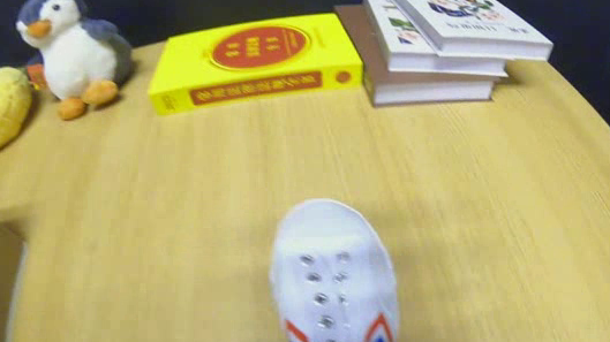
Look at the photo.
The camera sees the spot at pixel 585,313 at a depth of 22.7 centimetres.
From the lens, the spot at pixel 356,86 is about 45.2 centimetres away.
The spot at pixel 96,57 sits 44.5 centimetres from the camera.
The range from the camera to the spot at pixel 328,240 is 25.3 centimetres.
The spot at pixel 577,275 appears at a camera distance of 25.4 centimetres.
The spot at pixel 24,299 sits 27.0 centimetres from the camera.
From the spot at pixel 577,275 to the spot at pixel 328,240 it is 22.5 centimetres.
